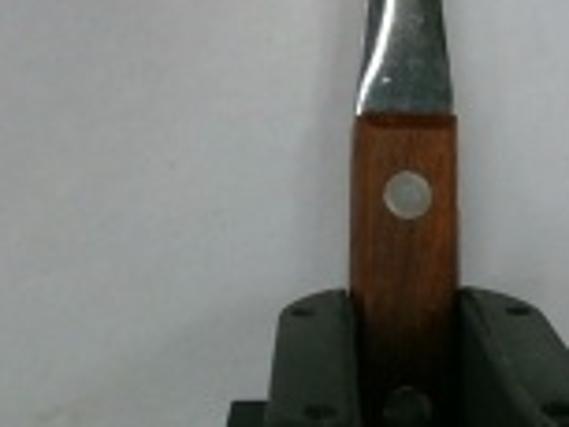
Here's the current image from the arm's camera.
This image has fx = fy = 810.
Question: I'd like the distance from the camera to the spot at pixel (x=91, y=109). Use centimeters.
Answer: about 11.5 cm

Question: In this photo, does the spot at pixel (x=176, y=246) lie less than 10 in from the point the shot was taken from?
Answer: yes

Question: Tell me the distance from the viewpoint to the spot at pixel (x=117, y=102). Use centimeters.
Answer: about 11.5 cm

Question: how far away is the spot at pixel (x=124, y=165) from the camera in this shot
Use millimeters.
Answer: about 115 mm

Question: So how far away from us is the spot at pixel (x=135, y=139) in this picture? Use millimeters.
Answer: about 115 mm

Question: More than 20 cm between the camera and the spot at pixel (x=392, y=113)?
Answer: no

